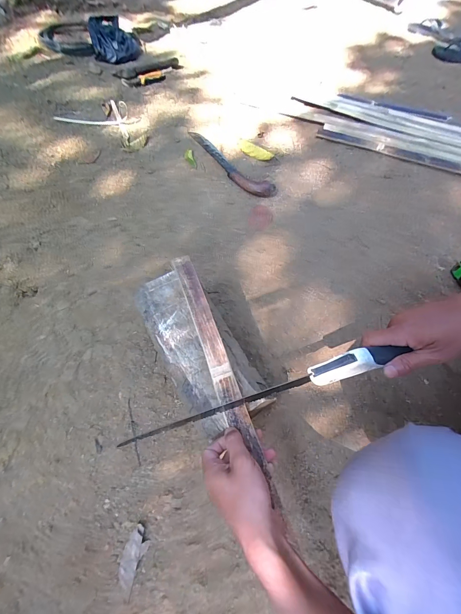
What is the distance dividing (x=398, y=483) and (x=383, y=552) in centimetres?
3.7

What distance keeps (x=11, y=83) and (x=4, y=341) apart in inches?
47.17

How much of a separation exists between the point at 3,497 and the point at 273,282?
63.2cm

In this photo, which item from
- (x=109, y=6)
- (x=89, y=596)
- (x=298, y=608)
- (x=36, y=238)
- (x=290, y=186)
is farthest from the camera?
(x=109, y=6)

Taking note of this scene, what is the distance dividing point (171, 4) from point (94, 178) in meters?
2.072

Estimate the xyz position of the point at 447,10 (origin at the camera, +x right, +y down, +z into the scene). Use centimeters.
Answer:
(121.7, -166.3, 154.5)

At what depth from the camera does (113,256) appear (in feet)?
2.271

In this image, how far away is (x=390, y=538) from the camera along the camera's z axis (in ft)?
0.512

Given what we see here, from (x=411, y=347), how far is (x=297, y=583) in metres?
0.271

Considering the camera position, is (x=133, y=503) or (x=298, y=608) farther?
(x=133, y=503)

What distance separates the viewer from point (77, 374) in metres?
0.543

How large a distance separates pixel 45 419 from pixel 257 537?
426mm

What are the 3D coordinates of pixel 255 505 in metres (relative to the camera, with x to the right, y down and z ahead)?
(0.027, 0.207, 0.292)

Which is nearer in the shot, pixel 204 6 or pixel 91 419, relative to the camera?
pixel 91 419

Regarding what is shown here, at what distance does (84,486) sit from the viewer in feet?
1.500

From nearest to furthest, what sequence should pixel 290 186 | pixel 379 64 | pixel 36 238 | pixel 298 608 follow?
1. pixel 298 608
2. pixel 36 238
3. pixel 290 186
4. pixel 379 64

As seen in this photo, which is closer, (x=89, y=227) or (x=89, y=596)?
(x=89, y=596)

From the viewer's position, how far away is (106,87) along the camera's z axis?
114.1 cm

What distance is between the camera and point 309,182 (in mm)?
850

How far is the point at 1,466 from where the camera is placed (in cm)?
46.8

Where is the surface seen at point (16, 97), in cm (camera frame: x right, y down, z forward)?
(-82.0, -80.5, 106.1)

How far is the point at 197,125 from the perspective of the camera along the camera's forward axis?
1.003 metres

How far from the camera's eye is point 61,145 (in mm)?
921
